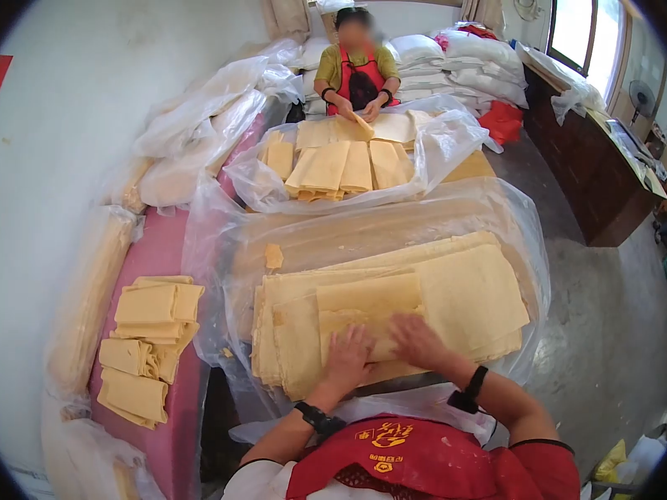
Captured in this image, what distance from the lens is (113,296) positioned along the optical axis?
25.63 inches

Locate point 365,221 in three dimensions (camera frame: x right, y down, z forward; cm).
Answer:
(9.9, -8.9, 79.2)

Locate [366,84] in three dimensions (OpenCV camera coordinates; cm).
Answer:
(17.7, -87.8, 113.8)

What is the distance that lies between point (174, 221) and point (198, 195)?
0.736ft

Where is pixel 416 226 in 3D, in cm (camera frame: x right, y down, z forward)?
(26.1, -7.5, 77.3)

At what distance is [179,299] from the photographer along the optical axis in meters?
0.55

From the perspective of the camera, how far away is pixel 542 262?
2.129 feet

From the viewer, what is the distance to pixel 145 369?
0.48 m

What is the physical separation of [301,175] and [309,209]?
4.90 inches

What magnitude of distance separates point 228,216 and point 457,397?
774mm

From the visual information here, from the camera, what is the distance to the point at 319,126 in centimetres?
106.5

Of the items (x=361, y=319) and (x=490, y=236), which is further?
(x=490, y=236)

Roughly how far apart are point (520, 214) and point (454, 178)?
0.29 meters

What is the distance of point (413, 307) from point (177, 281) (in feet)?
2.01

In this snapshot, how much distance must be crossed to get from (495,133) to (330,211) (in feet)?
5.20

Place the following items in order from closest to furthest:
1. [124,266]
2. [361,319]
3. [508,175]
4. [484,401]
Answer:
[484,401] → [361,319] → [124,266] → [508,175]

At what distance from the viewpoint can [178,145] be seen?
2.489 feet

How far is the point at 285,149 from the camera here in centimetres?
102.3

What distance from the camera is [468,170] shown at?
82.7 cm

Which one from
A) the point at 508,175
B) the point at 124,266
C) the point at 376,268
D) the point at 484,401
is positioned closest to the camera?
the point at 484,401

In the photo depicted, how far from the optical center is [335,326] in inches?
23.31

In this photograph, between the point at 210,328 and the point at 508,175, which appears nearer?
the point at 210,328

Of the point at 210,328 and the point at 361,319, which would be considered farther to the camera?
the point at 210,328
